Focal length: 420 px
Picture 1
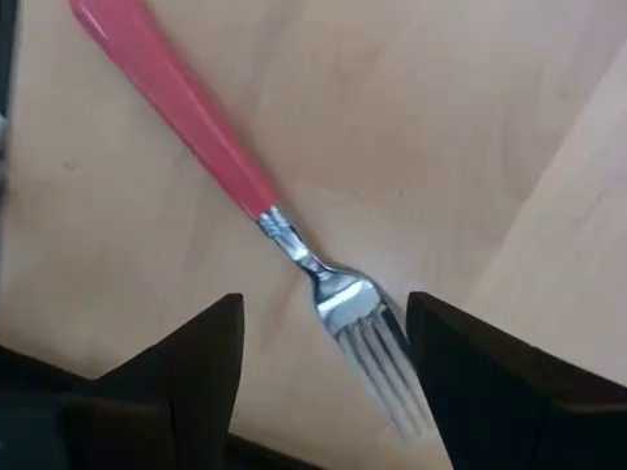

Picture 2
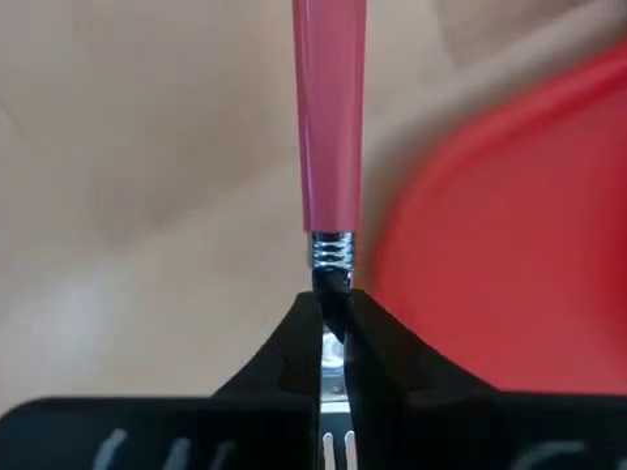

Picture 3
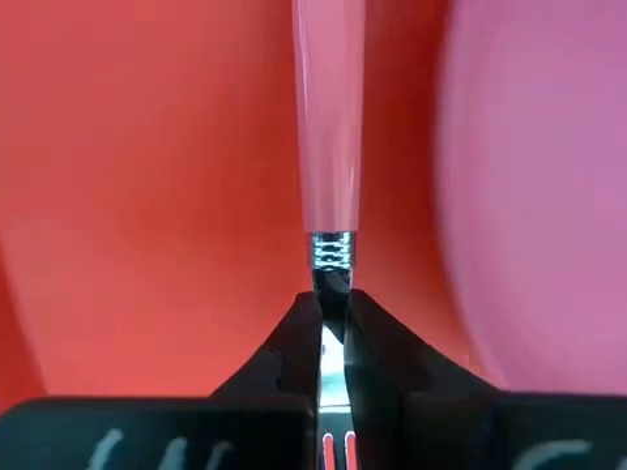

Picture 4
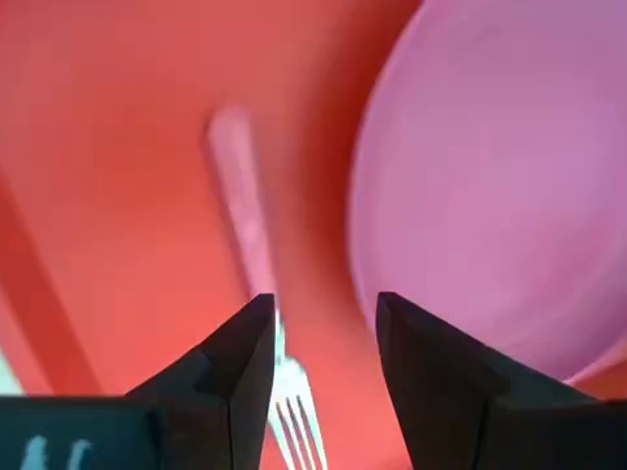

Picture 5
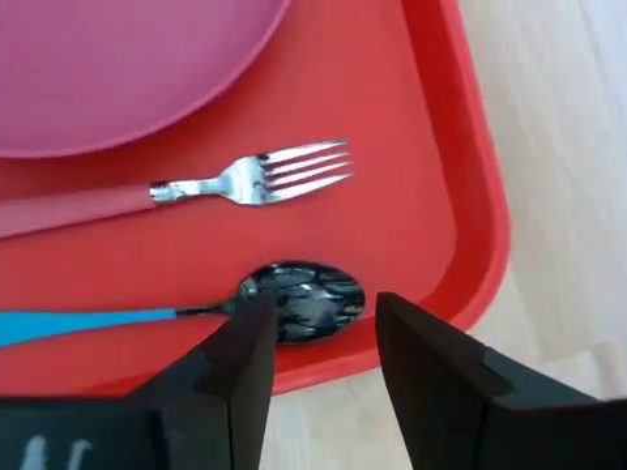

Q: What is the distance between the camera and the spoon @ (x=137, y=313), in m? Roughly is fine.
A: 0.20
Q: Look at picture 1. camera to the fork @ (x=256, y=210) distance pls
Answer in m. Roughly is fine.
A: 0.16
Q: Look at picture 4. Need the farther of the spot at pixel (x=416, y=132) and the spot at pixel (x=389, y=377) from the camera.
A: spot at pixel (x=416, y=132)
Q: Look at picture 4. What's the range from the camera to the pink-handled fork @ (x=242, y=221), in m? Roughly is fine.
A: 0.20
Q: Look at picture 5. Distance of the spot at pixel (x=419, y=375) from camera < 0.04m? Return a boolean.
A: False
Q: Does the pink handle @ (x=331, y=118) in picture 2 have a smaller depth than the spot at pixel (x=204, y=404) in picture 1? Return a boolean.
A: False
